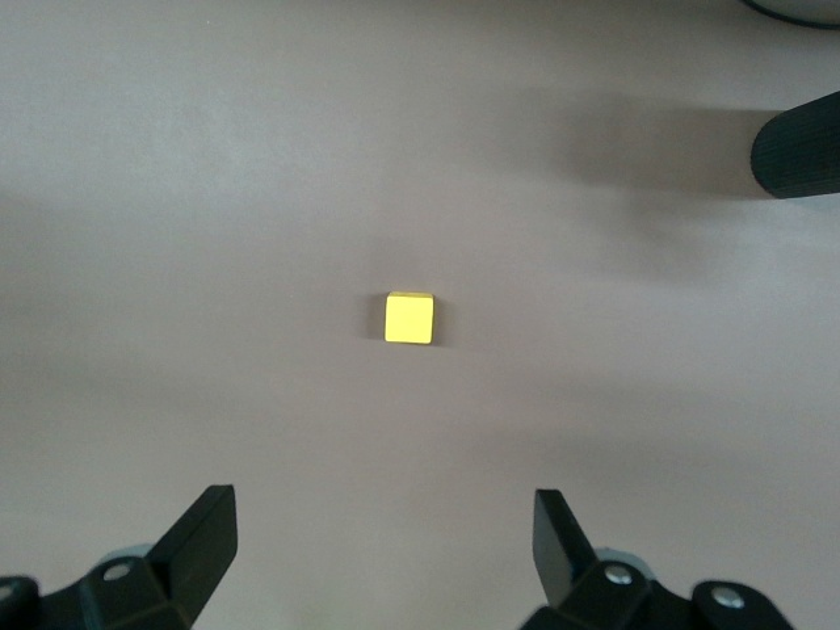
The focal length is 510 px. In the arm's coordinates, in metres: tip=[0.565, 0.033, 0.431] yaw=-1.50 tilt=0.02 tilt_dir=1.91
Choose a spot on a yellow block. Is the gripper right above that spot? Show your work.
Yellow block: at (410, 311)
Spot straight below the gripper: (415, 329)
Offset right in the image ≈ -0.006 m
Offset up in the image ≈ 0.019 m
Image right, in the arm's axes = (cos(yaw), sin(yaw)) = (cos(-1.50), sin(-1.50)) = (0.071, -0.997)
Image up, in the arm's axes = (-sin(yaw), cos(yaw)) = (0.997, 0.071)
Move = offset right · image right + offset up · image up = -0.006 · (0.071, -0.997) + 0.019 · (0.997, 0.071) = (0.019, 0.007) m
Target = tip + move = (0.565, 0.033) + (0.019, 0.007) = (0.584, 0.040) m
Length of the move = √(0.019² + 0.007²) = 0.02025 m
Lined up (within 0.02 m)? 0.02025 ≥ 0.02, so no
